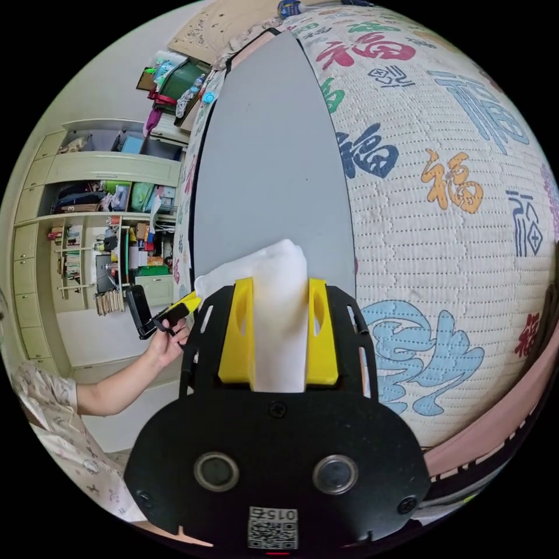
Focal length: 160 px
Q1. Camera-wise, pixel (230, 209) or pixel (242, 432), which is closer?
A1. Pixel (242, 432).

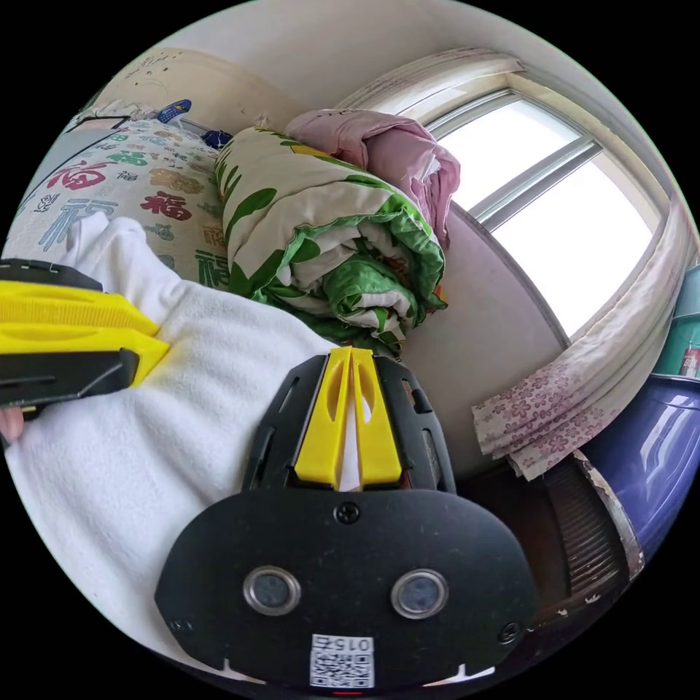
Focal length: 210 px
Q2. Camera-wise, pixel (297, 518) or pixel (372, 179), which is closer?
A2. Pixel (297, 518).

